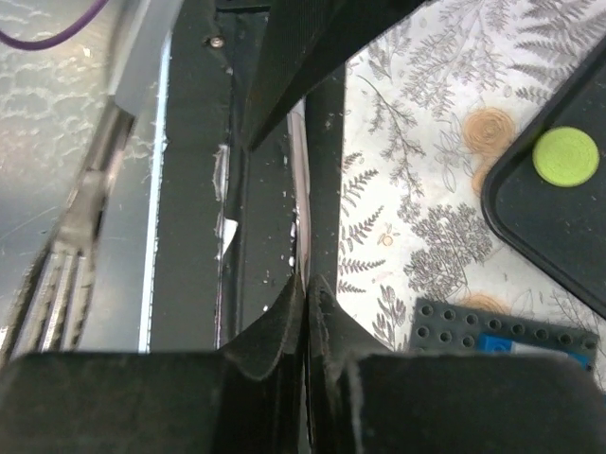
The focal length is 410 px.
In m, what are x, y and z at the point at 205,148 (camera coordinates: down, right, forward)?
(-0.068, -0.083, 0.354)

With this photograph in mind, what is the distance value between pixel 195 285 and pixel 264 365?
11.19 inches

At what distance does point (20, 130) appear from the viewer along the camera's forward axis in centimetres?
38.8

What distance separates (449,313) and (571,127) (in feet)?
0.561

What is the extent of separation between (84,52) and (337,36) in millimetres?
381

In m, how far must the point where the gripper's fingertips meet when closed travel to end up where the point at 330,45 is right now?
0.082

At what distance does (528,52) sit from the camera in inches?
12.62

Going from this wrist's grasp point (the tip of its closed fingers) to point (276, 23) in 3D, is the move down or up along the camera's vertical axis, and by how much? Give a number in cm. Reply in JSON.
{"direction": "up", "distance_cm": 7.8}

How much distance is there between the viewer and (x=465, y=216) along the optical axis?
314 millimetres

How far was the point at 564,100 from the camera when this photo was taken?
298 mm

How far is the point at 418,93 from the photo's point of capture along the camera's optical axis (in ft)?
1.089

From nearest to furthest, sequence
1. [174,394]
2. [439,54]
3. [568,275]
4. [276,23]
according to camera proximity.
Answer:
1. [174,394]
2. [276,23]
3. [568,275]
4. [439,54]

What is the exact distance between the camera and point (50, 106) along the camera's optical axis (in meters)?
0.385

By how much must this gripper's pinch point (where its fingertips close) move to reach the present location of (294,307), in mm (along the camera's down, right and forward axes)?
(1, -4, -45)

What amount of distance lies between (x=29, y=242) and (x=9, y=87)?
6.10 inches

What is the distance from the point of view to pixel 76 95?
382 millimetres

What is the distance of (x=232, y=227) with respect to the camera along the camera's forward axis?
34.3cm

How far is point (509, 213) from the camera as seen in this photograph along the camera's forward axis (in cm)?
30.8

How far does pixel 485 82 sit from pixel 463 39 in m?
0.041

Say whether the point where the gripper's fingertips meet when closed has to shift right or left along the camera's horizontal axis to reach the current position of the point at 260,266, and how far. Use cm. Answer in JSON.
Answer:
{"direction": "left", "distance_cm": 3.6}

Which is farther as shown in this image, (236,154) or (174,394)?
(236,154)

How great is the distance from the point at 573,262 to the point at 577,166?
7.1cm

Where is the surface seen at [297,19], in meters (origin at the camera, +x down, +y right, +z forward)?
(-0.051, -0.001, 0.101)

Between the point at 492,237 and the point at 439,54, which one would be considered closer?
the point at 492,237

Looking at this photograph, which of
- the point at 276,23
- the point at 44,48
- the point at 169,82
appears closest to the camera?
the point at 276,23

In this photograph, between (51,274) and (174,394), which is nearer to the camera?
(174,394)

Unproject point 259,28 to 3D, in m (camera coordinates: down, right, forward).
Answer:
(-0.173, -0.038, 0.358)
